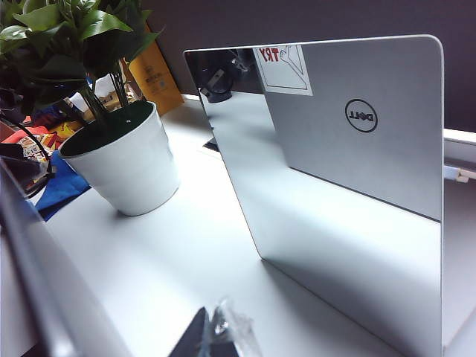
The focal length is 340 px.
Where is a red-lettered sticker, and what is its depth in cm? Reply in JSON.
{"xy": [284, 68], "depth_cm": 18.6}
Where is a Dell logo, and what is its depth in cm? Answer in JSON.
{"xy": [361, 116], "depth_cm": 16.2}
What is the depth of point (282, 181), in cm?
25.0
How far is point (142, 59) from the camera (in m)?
0.836
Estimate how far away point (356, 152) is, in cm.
17.7
